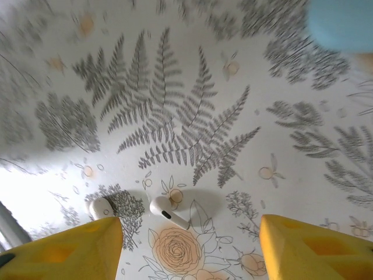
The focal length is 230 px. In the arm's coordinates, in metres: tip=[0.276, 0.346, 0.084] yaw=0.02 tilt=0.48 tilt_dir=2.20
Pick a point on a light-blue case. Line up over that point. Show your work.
Light-blue case: pixel (341, 24)
Where the gripper would land: (218, 185)
Error right in the image ≈ 0.067 m
Error up in the image ≈ 0.092 m
Image right, in the arm's axes = (cos(yaw), sin(yaw)) = (cos(0.02), sin(0.02)) = (1.000, 0.020)
Image up, in the arm's axes = (-sin(yaw), cos(yaw)) = (-0.020, 1.000)
Move = error right × image right + error up × image up = 0.067 × (1.000, 0.020) + 0.092 × (-0.020, 1.000) = (0.065, 0.093) m
Target = tip + move = (0.276, 0.346) + (0.065, 0.093) = (0.341, 0.439) m
Length of the move = √(0.065² + 0.093²) = 0.113 m
Already lined up (within 0.02 m)? 0.113 ≥ 0.02, so no
